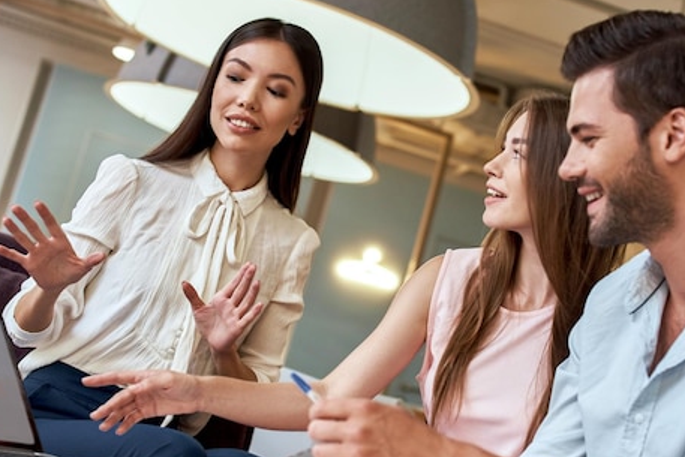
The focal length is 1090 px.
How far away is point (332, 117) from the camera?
12.7ft

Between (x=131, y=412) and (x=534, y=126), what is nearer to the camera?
(x=131, y=412)

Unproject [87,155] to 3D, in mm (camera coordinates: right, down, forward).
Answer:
(-1966, -567, 8497)

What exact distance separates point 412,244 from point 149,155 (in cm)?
622

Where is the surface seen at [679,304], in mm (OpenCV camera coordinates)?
(439, 99, 1408)

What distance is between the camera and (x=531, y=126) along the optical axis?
1969 millimetres

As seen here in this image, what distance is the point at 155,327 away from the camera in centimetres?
206

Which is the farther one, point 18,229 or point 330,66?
point 330,66

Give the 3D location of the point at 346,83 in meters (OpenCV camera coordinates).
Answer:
(0.01, -0.38, 2.89)

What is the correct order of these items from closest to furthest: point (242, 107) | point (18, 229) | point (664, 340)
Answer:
point (664, 340) < point (18, 229) < point (242, 107)

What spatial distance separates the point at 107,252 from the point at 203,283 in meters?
0.19

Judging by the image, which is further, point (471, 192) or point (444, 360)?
point (471, 192)

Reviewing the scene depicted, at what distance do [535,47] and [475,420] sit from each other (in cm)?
567

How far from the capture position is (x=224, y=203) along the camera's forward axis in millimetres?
2179

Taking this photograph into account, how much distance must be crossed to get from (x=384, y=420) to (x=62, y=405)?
39.9 inches

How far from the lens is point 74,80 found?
863 cm

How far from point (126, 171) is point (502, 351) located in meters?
0.80

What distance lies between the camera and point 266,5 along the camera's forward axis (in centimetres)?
265

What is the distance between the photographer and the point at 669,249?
1361 millimetres

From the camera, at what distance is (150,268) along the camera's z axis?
6.84 ft

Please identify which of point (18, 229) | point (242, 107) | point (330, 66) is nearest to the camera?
point (18, 229)

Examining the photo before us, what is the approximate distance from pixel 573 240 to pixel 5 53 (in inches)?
290

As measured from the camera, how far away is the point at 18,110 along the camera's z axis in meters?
8.47
